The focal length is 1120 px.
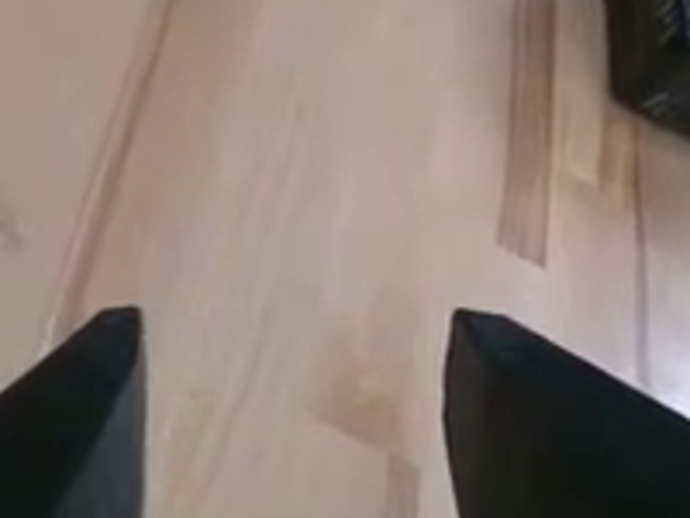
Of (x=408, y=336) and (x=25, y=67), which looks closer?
(x=25, y=67)

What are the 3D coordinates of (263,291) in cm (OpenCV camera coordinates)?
(-2.6, 1.0, 34.7)

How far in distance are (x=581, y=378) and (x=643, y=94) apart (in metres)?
0.42

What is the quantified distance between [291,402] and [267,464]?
0.02 meters

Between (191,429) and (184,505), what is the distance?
21mm

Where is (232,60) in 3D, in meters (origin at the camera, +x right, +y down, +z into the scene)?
(-0.039, -0.068, 0.380)

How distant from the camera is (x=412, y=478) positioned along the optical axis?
350mm

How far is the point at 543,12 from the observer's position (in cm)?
49.5

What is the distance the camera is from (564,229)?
1.442 ft

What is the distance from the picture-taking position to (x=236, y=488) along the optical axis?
1.031 ft

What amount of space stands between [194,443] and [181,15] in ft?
0.49

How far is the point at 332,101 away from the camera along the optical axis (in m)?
0.40

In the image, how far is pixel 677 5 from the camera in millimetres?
471

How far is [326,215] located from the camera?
1.231ft

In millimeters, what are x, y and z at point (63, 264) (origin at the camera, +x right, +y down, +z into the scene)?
(-80, 1, 311)

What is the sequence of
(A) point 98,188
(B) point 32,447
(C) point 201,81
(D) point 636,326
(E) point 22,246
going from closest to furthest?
(B) point 32,447 < (E) point 22,246 < (A) point 98,188 < (C) point 201,81 < (D) point 636,326

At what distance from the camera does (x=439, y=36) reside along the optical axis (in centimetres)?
44.9

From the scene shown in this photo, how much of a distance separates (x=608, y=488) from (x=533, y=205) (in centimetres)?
36.4

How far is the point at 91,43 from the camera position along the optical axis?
34.9 centimetres

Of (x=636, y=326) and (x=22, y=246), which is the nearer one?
(x=22, y=246)

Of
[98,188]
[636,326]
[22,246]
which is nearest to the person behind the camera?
[22,246]

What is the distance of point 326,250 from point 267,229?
0.87 inches

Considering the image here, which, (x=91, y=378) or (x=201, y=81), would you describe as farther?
(x=201, y=81)
